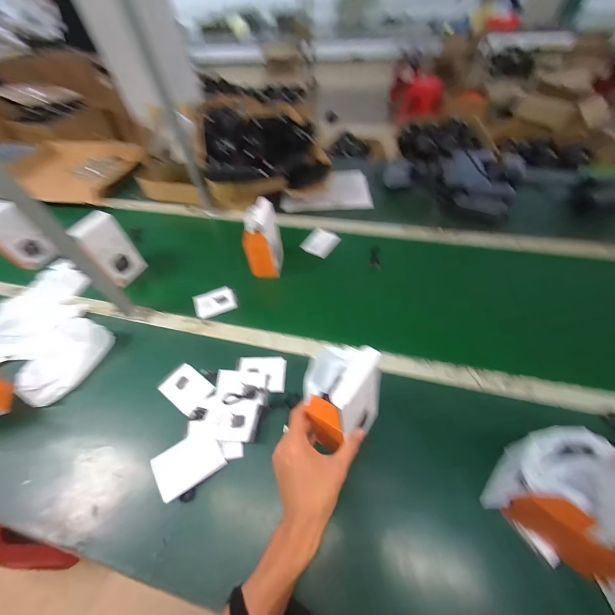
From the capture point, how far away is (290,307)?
32.59 inches

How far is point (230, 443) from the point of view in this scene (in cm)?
47.8

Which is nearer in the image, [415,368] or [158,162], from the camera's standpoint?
[415,368]

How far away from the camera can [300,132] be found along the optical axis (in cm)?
92.2

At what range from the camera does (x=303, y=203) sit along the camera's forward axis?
0.91 metres

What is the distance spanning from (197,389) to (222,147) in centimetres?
76.6

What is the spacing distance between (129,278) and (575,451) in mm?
964

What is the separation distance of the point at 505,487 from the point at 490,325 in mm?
401

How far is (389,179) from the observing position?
2.999 feet

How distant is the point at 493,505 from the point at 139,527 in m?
0.53

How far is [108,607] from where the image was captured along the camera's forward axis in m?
0.92

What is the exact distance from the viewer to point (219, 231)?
88.0 centimetres

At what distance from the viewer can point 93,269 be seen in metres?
0.59

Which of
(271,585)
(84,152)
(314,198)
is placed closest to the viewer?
(271,585)

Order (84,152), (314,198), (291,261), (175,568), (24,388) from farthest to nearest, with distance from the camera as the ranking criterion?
(84,152) → (314,198) → (291,261) → (24,388) → (175,568)

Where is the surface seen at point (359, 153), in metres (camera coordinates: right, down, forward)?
(0.360, -1.074, 1.901)

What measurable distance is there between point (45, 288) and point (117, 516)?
1.949 ft

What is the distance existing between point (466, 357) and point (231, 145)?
98.1 cm

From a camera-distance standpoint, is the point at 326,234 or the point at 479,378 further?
the point at 326,234

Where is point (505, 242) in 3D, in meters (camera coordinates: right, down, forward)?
(0.509, -0.168, 0.700)

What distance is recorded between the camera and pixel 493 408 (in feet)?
1.59

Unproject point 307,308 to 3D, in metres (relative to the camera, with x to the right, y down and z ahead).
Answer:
(0.001, 0.004, 0.844)

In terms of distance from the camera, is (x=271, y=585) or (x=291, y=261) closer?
(x=271, y=585)
